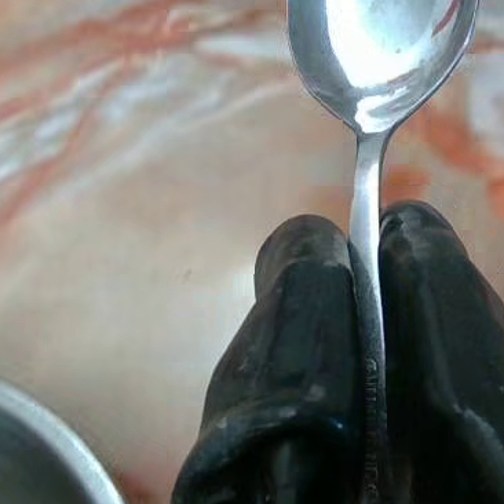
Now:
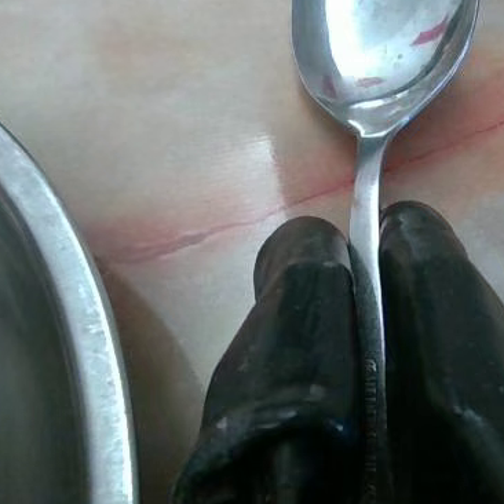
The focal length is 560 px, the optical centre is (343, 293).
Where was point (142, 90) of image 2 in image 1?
[158, 354]
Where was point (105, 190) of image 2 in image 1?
[132, 438]
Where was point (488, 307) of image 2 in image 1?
on the gripper
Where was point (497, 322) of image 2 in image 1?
on the gripper
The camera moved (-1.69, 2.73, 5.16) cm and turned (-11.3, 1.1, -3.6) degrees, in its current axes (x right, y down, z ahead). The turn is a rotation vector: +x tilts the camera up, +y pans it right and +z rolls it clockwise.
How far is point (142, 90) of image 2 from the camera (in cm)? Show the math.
Match in image 1: (158, 354)
Lens distortion: small
With the camera's turn undone = (158, 354) rotated by (11.3, -1.1, 3.6) degrees = (146, 231)
Disparity in y = 231 - 90 = 141 px
Pixels from centre = 231 - 293 = -62 px
Depth = (focal length · move down - pixels from centre · move ahead) / disparity = (560 · 2.73 - (-62) · 5.16) / 141 = (1528.8 - (-319.92)) / 141 = 1848.72 / 141 = 13.1 cm
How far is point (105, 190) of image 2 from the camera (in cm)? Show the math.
Match in image 1: (132, 438)
Lens distortion: small
With the camera's turn undone = (132, 438) rotated by (11.3, -1.1, 3.6) degrees = (121, 312)
Disparity in y = 312 - 190 = 122 px
Pixels from centre = 312 - 293 = 19 px
Depth = (focal length · move down - pixels from centre · move ahead) / disparity = (560 · 2.73 - 19 · 5.16) / 122 = (1528.8 - 98.04) / 122 = 1430.76 / 122 = 11.7 cm
